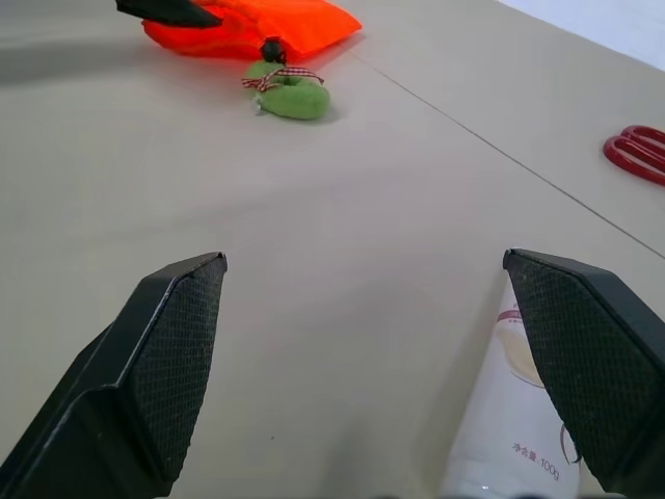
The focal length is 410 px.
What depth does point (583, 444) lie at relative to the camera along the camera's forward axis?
71mm

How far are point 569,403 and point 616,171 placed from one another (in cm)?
35.6

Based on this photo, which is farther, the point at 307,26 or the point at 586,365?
the point at 307,26

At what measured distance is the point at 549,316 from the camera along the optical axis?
0.268 ft

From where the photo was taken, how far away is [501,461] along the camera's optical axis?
0.140 metres

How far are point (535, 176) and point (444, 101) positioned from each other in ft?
0.414

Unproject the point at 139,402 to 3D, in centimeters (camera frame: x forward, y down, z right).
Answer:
(5.9, 2.2, -2.7)

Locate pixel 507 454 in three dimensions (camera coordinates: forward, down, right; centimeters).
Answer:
(14.2, 7.2, 6.3)

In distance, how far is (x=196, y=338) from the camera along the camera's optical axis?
0.263 ft

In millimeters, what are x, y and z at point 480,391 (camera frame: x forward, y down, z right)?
(168, 59, 63)

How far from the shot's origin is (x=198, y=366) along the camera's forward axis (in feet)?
0.260

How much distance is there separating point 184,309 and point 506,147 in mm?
350

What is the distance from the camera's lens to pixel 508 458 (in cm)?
14.1

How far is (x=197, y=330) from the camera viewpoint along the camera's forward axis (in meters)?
0.080

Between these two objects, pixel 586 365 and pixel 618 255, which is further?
pixel 618 255

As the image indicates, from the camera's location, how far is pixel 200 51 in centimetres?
37.0

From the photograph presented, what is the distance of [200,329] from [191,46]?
1.170ft

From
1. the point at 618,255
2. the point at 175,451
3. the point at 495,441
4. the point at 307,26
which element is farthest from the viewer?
the point at 307,26

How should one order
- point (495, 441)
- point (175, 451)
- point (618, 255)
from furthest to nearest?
point (618, 255) → point (495, 441) → point (175, 451)

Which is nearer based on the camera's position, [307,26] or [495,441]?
[495,441]

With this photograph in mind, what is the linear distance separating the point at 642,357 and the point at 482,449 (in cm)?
10.2

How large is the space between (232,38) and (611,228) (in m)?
0.343

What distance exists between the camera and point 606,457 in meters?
0.065
